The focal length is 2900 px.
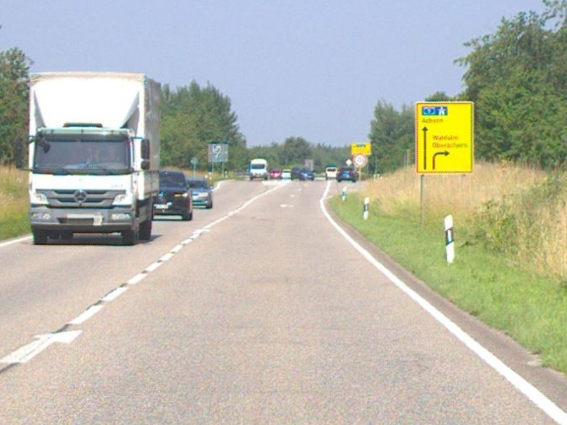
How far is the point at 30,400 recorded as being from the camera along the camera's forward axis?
19.0 metres

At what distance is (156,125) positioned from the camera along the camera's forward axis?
211 ft

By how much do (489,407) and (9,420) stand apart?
3.26 metres

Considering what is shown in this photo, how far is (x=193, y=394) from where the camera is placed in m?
19.9

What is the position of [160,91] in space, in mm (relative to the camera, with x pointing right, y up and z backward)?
(-2767, 2691, -64793)

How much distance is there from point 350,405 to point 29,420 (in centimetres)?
248

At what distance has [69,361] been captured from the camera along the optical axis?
75.2 feet

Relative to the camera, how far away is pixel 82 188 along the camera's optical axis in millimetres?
63882

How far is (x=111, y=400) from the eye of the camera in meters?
19.2

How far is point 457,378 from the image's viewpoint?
21.7 m

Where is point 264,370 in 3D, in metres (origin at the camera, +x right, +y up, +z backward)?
(-0.14, -1.21, -22.25)

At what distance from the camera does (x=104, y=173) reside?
6377 cm

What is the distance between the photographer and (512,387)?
816 inches

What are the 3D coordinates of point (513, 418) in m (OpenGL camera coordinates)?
(1.43, -1.28, -18.02)
